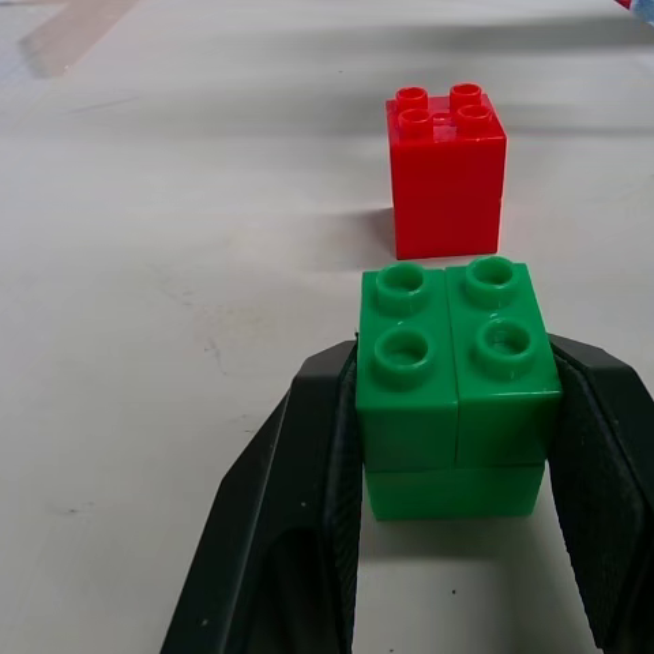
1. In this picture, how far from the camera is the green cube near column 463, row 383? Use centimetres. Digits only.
8.0
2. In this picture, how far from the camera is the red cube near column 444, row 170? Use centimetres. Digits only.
14.4
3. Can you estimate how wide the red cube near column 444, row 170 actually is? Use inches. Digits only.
1.2
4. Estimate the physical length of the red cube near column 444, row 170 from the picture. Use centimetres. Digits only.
4.8
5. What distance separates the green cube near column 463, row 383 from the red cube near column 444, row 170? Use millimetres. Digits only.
81
